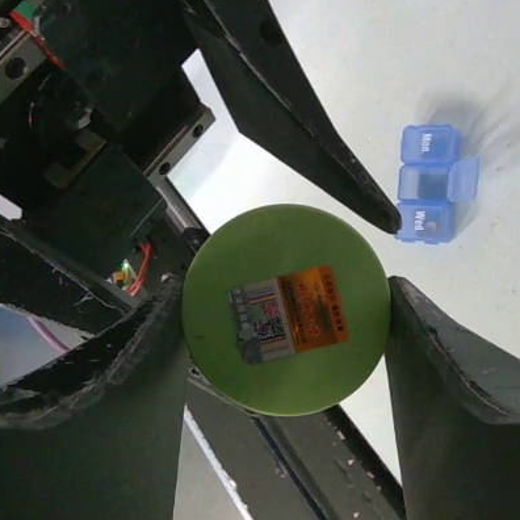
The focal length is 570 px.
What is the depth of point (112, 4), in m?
0.156
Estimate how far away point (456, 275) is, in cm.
41.1
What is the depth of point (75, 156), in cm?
18.5
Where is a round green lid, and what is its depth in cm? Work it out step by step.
Pixel: (286, 288)
Edges: (286, 205), (286, 415)
Size in the image = 415 - 205 = 210 px
Physical size ~ 4.8 cm
Depth = focal length * physical size / size in the image = 570 * 4.8 / 210 = 13.0 cm
